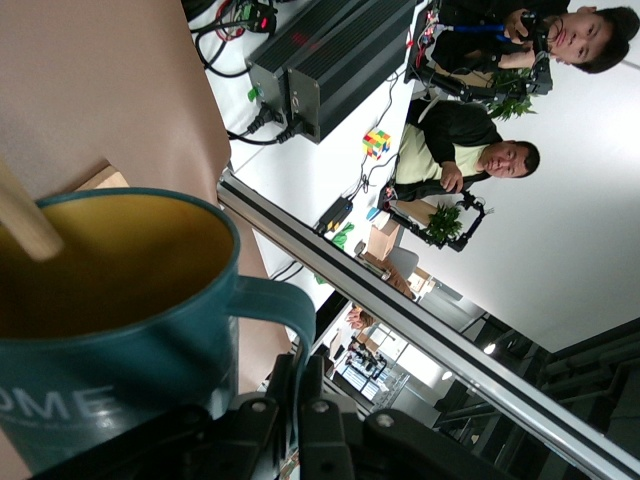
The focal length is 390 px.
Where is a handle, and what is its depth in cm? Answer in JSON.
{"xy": [261, 299], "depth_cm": 12.1}
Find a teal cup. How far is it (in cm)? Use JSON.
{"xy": [105, 347], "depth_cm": 9.0}
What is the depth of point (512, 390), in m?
0.462
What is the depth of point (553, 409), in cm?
44.7
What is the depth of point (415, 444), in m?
0.100
